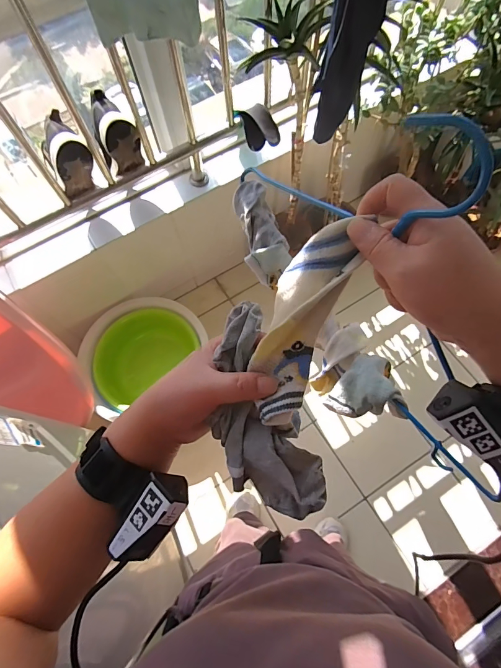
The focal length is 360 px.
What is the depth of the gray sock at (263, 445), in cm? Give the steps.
Endpoints: (231, 309), (314, 513)
Real size ~ 17.1 cm
Size in the image = sqrt((314 - 231)**2 + (513 - 309)**2) = 220 px
Depth = focal length * real size / size in the image = 360 * 17.1 / 220 = 28.0 cm
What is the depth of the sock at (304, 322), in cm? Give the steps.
Endpoints: (348, 218), (263, 421)
Real size ~ 16.1 cm
Size in the image = sqrt((348 - 263)**2 + (421 - 218)**2) = 220 px
Depth = focal length * real size / size in the image = 360 * 16.1 / 220 = 26.3 cm
